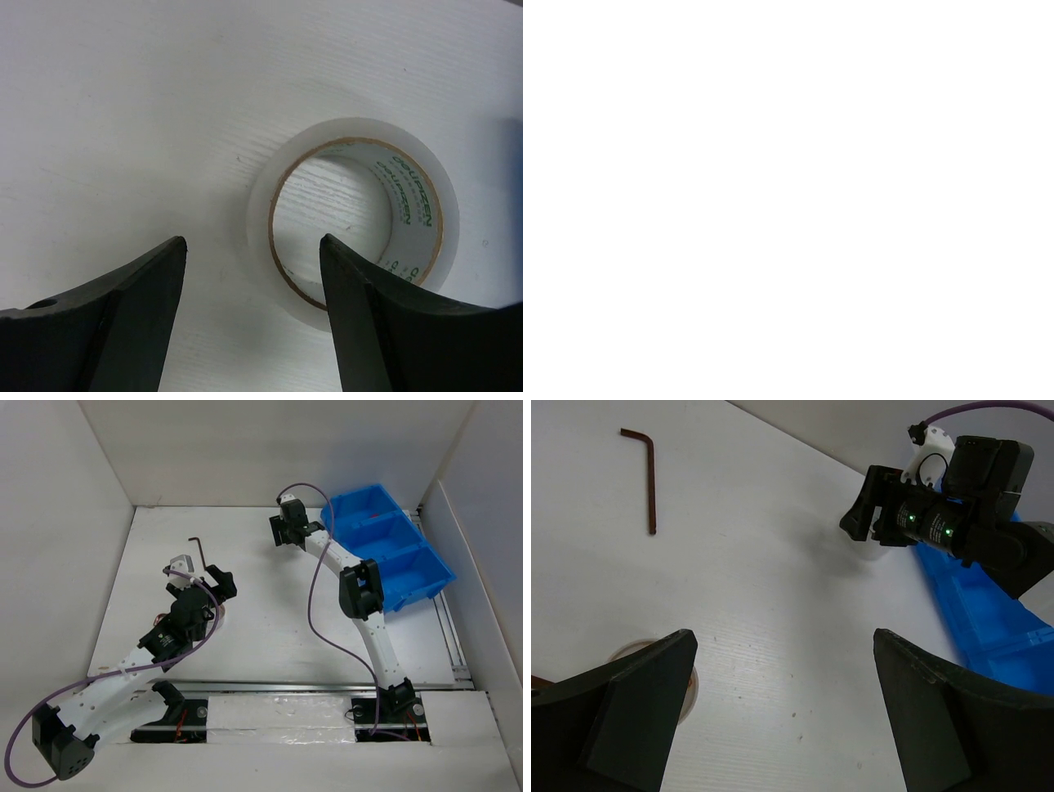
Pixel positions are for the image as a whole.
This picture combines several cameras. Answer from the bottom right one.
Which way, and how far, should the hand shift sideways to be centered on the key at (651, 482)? Left: 17.7 centimetres.
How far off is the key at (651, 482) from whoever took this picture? 40.7 centimetres.
